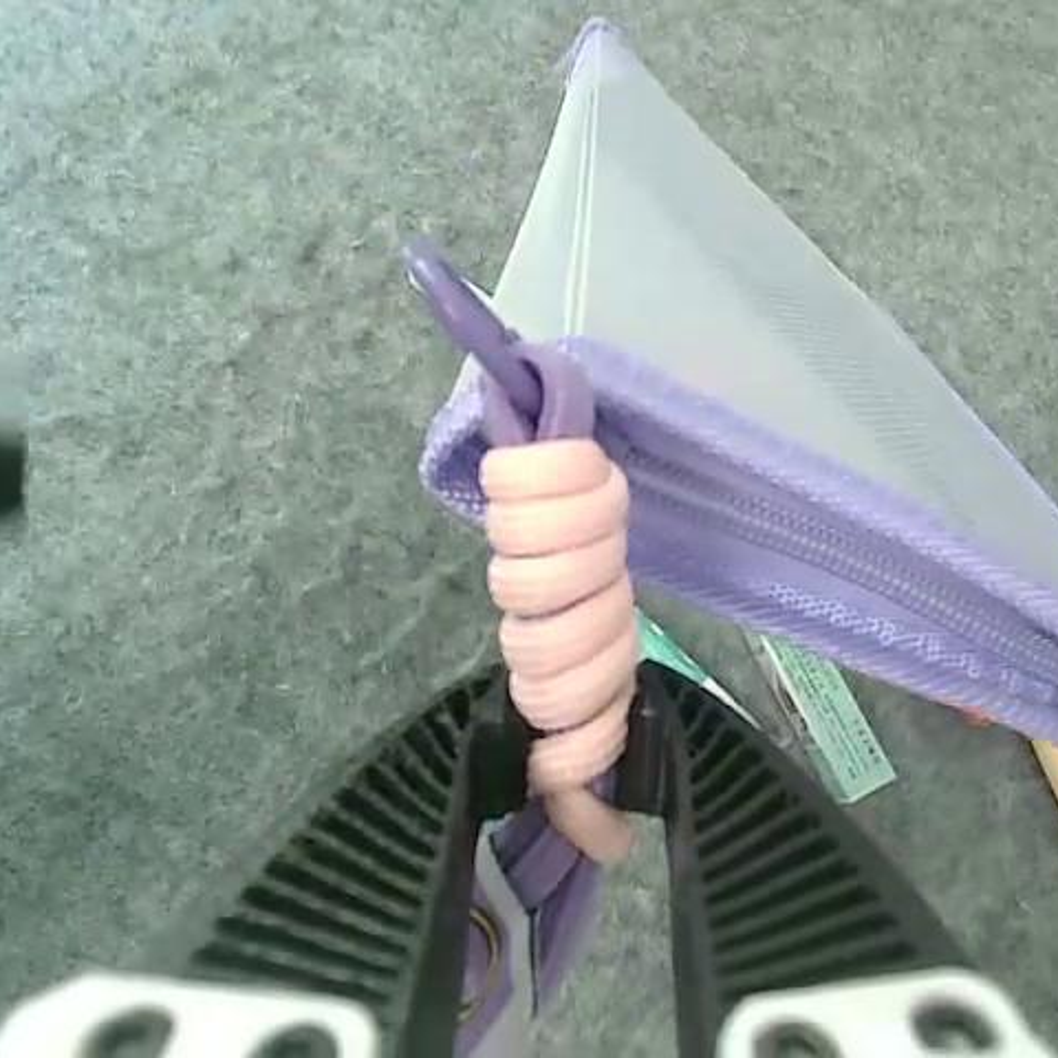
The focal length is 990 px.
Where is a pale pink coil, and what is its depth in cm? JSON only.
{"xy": [556, 494], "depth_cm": 10.7}
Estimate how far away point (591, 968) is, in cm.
26.2
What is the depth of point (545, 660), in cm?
11.1
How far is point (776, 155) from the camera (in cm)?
34.1
